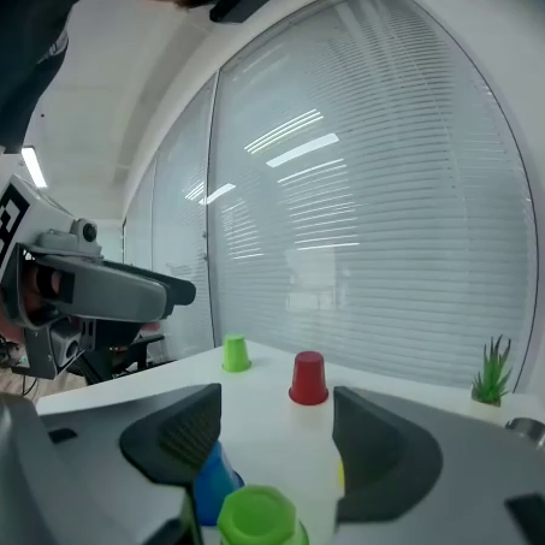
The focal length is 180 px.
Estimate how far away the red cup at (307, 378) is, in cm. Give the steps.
Actual span ~ 5.8 cm
Endpoints: (291, 378), (325, 378)
Span in the image = 325 - 291 = 34 px
Depth = focal length * actual span / span in the image = 180 * 5.8 / 34 = 30.7 cm
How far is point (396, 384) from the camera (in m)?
0.304
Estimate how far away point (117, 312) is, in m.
0.080
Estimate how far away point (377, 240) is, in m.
0.391
